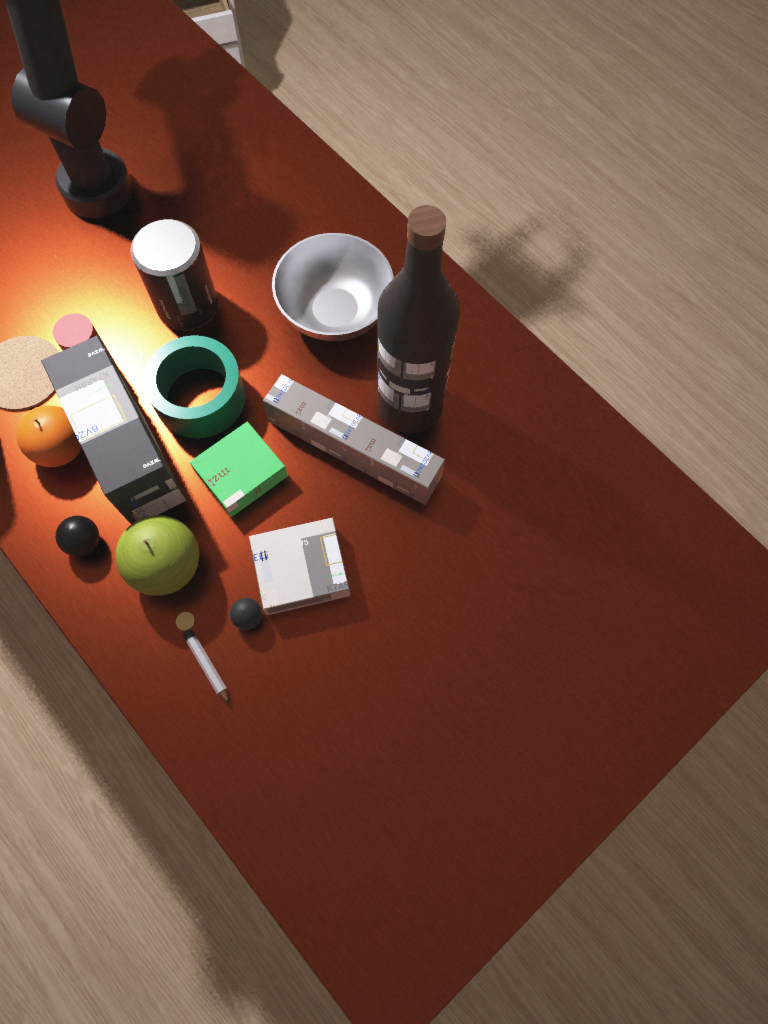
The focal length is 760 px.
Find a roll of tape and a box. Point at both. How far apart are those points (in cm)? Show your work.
Roll of tape: at (183, 362), depth ≈ 86.9 cm
Box: at (112, 431), depth ≈ 75.7 cm
Offset across the image ≈ 9.9 cm
Depth offset = 86.9 − 75.7 = 11.2 cm
Total distance = √(offset across the image² + depth offset²) = √(9.9² + 11.2²) = 14.9 cm
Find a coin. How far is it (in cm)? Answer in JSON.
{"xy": [185, 621], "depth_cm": 78.7}
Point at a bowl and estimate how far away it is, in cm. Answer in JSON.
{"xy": [331, 285], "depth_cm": 92.6}
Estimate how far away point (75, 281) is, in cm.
92.9
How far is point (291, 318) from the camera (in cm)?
88.5
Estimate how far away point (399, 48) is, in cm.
213.4
